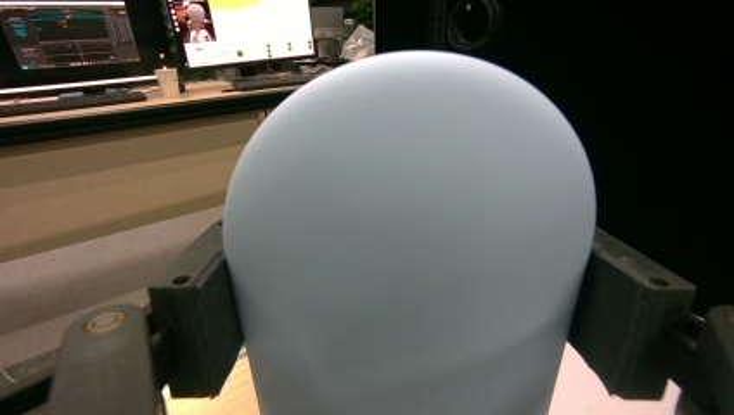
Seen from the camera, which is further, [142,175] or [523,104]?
[142,175]

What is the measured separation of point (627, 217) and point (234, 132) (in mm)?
1333

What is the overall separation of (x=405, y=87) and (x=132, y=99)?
1.56 metres

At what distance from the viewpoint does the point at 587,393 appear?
1.020 feet

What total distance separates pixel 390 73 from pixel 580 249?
50 millimetres

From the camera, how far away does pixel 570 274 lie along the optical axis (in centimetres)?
7.4

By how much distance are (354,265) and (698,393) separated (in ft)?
0.20

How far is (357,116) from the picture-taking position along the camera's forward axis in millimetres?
67

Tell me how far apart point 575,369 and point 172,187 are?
142.9 cm

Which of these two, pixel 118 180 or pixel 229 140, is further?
pixel 229 140

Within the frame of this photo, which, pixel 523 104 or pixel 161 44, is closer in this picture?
pixel 523 104

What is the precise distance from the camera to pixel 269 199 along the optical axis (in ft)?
0.23

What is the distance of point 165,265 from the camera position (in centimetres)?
176.0

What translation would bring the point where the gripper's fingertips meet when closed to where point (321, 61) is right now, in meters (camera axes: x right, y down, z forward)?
(-0.255, -0.788, 1.882)

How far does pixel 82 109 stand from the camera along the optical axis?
1.18 meters

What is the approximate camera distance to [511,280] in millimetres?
69

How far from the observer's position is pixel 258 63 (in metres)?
1.78

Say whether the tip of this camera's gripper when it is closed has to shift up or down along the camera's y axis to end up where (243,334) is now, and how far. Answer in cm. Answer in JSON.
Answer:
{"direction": "down", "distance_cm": 2.2}

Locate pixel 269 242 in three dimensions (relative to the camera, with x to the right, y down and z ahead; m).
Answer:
(-0.019, 0.007, 0.071)

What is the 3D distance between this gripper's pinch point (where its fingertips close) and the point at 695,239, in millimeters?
1036

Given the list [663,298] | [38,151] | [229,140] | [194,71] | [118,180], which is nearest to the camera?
[663,298]

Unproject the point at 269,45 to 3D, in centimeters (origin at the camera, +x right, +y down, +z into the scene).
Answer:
(-46.7, -77.3, 178.2)

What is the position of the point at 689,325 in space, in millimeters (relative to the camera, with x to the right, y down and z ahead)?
(58, 21, 67)

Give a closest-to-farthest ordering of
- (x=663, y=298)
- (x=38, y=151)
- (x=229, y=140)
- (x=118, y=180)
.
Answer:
(x=663, y=298)
(x=38, y=151)
(x=118, y=180)
(x=229, y=140)

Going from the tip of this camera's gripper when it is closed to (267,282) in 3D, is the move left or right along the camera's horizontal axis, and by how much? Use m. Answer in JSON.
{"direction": "left", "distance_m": 0.029}

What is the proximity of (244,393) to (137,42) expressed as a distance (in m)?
1.64

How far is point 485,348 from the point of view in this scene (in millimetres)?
72
